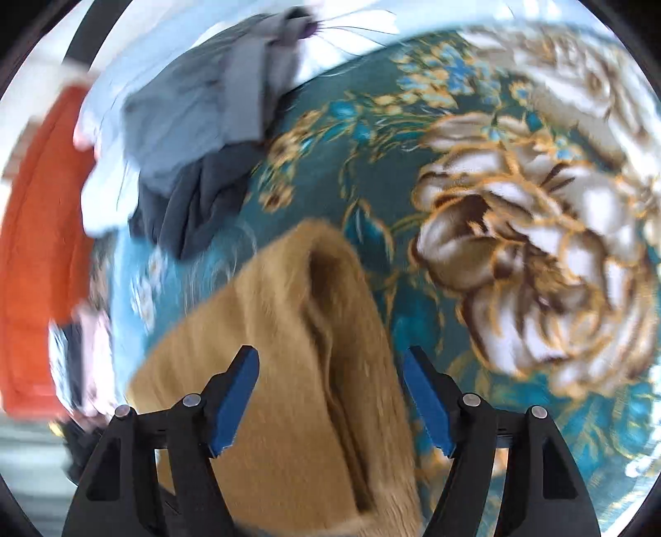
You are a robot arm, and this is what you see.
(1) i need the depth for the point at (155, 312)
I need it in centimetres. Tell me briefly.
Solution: The estimated depth of the point at (155, 312) from the camera is 32.5 cm.
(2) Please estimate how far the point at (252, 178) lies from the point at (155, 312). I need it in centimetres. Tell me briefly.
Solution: The point at (155, 312) lies at a distance from the point at (252, 178) of about 26.5 cm.
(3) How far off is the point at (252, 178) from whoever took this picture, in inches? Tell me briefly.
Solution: Measured from the camera, the point at (252, 178) is 9.3 in away.
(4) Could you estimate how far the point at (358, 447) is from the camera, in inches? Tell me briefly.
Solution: The estimated depth of the point at (358, 447) from the camera is 5.0 in.
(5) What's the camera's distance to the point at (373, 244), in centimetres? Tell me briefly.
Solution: The estimated depth of the point at (373, 244) from the camera is 16.7 cm.
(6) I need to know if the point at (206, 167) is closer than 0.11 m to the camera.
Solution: No.
